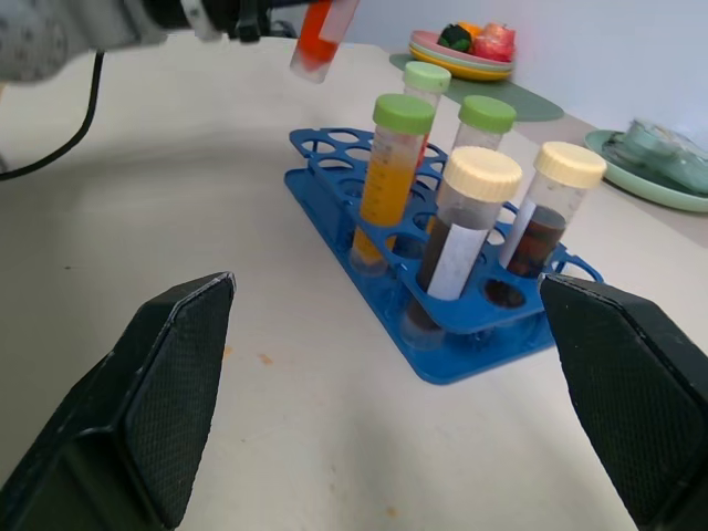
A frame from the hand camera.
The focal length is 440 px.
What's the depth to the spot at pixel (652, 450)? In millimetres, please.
65 millimetres
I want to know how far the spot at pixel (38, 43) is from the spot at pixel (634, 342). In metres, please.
0.292 metres
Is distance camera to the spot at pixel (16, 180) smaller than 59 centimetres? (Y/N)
Y
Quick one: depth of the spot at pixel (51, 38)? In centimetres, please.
23.1 centimetres
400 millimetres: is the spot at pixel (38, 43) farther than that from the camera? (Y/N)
N
